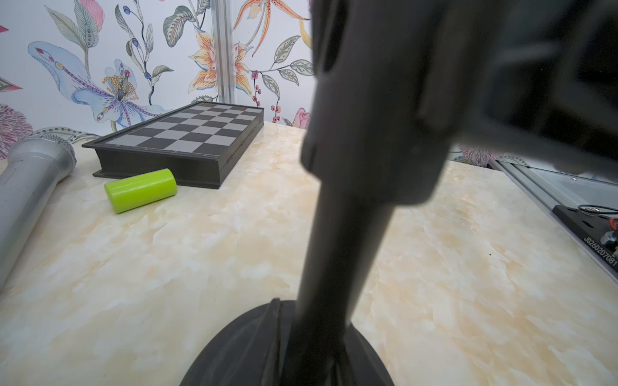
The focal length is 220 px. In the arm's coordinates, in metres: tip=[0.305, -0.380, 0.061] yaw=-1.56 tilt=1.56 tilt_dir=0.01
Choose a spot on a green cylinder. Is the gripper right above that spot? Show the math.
Green cylinder: pixel (132, 192)
Going straight down, the gripper lands at: (295, 379)
Error right in the image ~ -0.171 m
Error up in the image ~ 0.128 m
Image right, in the arm's axes = (cos(yaw), sin(yaw)) = (cos(-1.56), sin(-1.56)) = (0.011, -1.000)
Image up, in the arm's axes = (-sin(yaw), cos(yaw)) = (1.000, 0.011)
Move = error right * image right + error up * image up = -0.171 * (0.011, -1.000) + 0.128 * (1.000, 0.011) = (0.126, 0.172) m
Goal = tip + move = (0.305, -0.380) + (0.126, 0.172) = (0.431, -0.208) m
Distance to move = sqrt(0.126**2 + 0.172**2) = 0.213 m
Lined up (within 0.02 m)? 0.213 >= 0.02, so no
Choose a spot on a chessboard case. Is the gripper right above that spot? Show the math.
Chessboard case: pixel (196, 140)
Going straight down, the gripper lands at: (295, 379)
Error right in the image ~ -0.155 m
Error up in the image ~ 0.242 m
Image right, in the arm's axes = (cos(yaw), sin(yaw)) = (cos(-1.56), sin(-1.56)) = (0.011, -1.000)
Image up, in the arm's axes = (-sin(yaw), cos(yaw)) = (1.000, 0.011)
Move = error right * image right + error up * image up = -0.155 * (0.011, -1.000) + 0.242 * (1.000, 0.011) = (0.240, 0.158) m
Goal = tip + move = (0.305, -0.380) + (0.240, 0.158) = (0.545, -0.222) m
Distance to move = sqrt(0.240**2 + 0.158**2) = 0.287 m
Lined up (within 0.02 m)? 0.287 >= 0.02, so no
